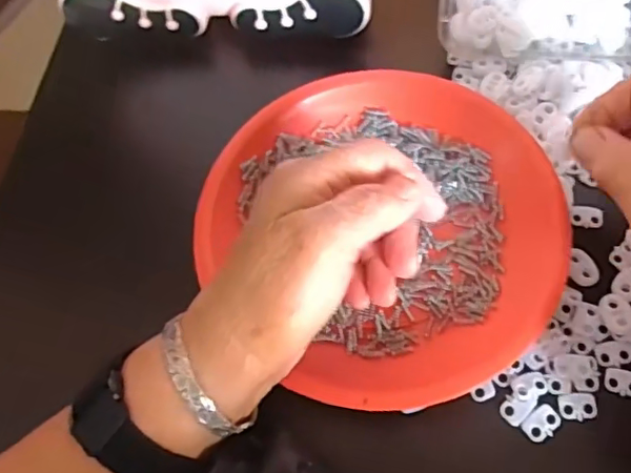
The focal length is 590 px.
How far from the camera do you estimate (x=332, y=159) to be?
251 millimetres

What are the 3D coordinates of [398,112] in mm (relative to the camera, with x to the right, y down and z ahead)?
(52, -76, 360)

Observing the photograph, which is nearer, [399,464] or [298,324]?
[298,324]

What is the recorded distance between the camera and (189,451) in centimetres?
23.9

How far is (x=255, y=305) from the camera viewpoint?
22.3 cm

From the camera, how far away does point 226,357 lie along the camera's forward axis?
0.229 metres

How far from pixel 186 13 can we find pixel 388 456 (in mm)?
307

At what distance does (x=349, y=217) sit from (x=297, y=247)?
23 millimetres

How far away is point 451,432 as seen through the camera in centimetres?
36.2

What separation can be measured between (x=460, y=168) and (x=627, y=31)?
5.87 inches

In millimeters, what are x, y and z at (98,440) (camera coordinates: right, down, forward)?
(-80, 76, 231)

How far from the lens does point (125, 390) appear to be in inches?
9.31

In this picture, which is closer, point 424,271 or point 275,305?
point 275,305

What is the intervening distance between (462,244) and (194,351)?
165 mm

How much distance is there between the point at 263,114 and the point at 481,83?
5.41 inches

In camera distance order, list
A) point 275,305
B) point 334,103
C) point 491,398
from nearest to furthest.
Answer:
point 275,305 < point 491,398 < point 334,103

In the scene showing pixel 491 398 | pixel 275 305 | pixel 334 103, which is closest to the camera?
pixel 275 305

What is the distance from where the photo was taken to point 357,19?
38.1 cm

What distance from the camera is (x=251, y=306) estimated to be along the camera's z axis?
0.732ft

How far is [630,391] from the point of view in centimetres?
28.7

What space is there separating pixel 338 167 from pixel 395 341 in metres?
0.110

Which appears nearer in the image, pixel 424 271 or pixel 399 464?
pixel 424 271

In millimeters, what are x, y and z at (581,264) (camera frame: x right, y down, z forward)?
(148, 16, 316)
